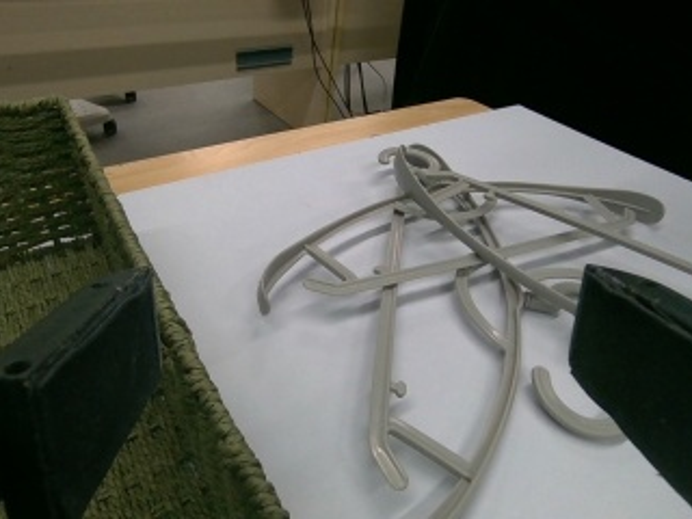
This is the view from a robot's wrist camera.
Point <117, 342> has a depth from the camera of 7.4 cm.
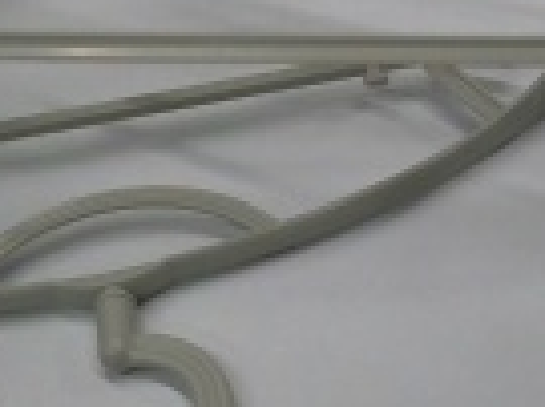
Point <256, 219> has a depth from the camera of 31.8 cm.
